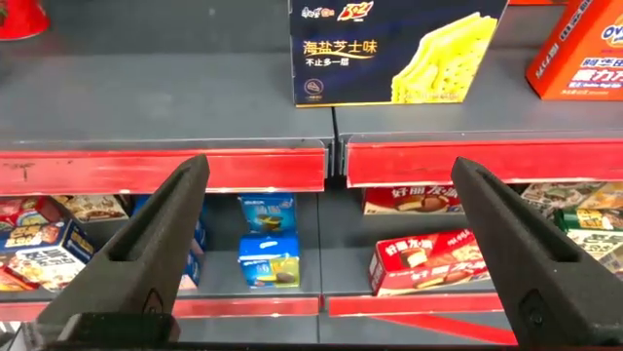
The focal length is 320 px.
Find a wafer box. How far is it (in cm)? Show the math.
Location: (387, 52)
Endpoints: (291, 53), (484, 53)
Size in the image = 484 - 291 = 193 px
Physical size ≈ 15.5 cm
Distance from the camera = focal length × physical size / size in the image = 320 × 15.5 / 193 = 25.7 cm
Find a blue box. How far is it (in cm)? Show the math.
Location: (269, 210)
Endpoints: (245, 213), (295, 211)
Size in the image = √((295 - 245)² + (213 - 211)²) = 50 px
Physical size ≈ 9.7 cm
Distance from the camera = focal length × physical size / size in the image = 320 × 9.7 / 50 = 62.1 cm
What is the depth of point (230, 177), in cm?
27.6
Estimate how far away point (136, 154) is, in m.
0.266
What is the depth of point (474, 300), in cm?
57.4
